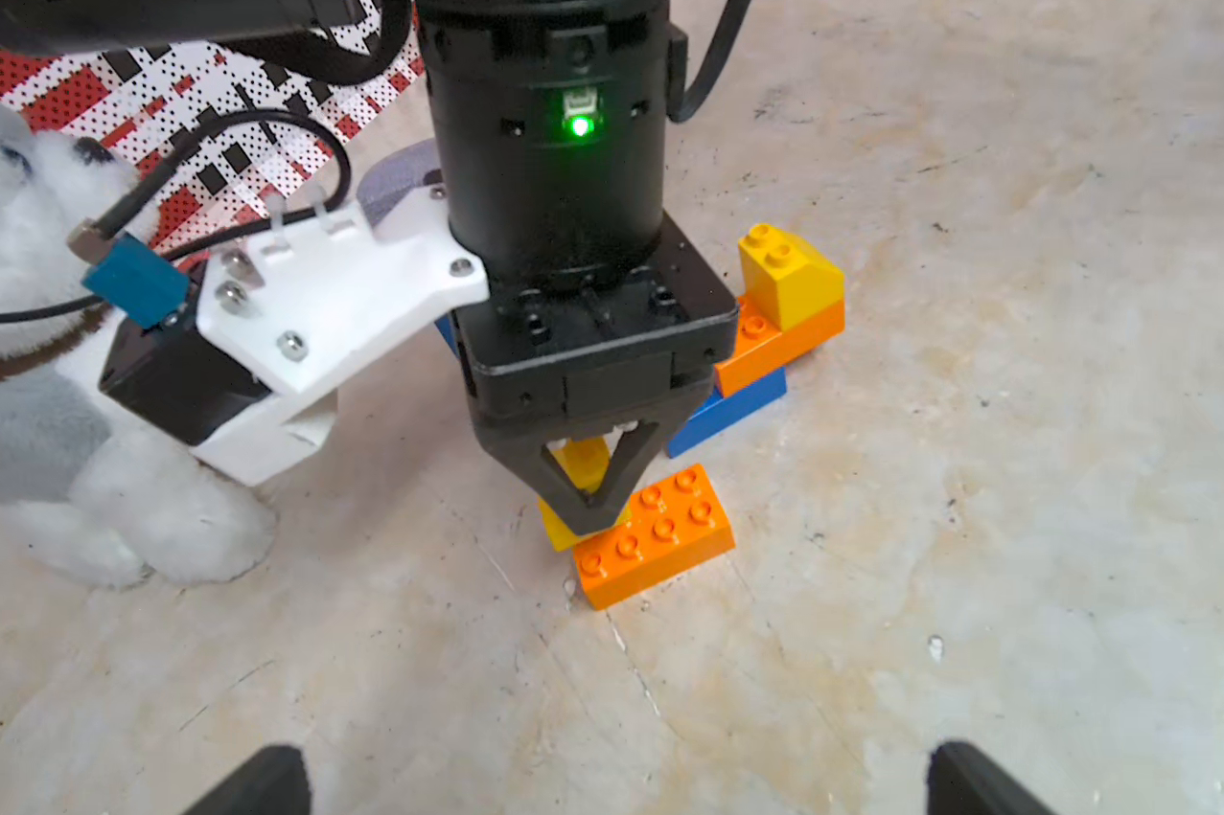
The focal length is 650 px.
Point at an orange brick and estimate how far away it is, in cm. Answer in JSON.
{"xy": [680, 532], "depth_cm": 25.9}
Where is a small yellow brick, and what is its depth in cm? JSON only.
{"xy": [795, 281], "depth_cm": 26.3}
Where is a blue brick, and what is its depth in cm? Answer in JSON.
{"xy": [756, 388], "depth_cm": 29.7}
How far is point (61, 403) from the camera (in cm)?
28.5
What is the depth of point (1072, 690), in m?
0.207
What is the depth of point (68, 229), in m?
0.268
